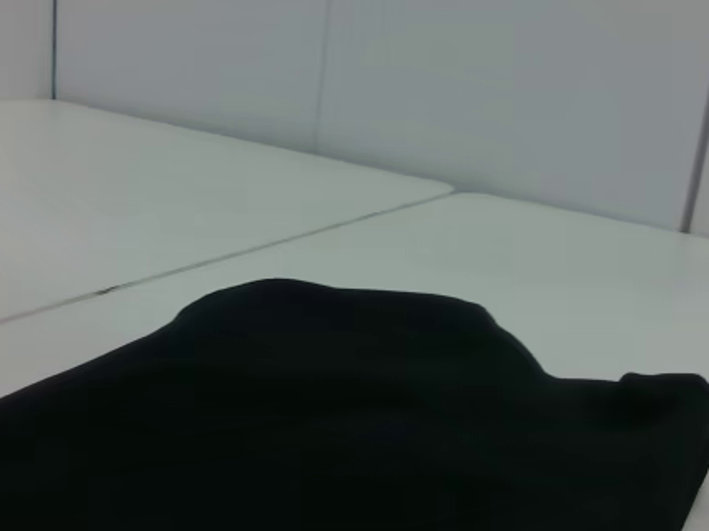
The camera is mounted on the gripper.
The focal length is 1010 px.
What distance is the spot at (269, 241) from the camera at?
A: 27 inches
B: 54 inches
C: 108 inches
A: 27 inches
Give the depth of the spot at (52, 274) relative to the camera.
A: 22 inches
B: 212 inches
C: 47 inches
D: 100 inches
A: 22 inches
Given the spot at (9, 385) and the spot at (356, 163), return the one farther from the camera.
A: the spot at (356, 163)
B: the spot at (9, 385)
A: the spot at (356, 163)
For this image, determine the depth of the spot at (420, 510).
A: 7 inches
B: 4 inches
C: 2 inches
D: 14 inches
D: 14 inches
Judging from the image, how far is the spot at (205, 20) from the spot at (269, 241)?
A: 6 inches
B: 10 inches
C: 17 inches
C: 17 inches
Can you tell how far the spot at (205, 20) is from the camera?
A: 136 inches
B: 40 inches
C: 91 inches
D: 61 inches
B: 40 inches
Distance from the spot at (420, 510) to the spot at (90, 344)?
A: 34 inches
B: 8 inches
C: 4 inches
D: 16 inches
B: 8 inches
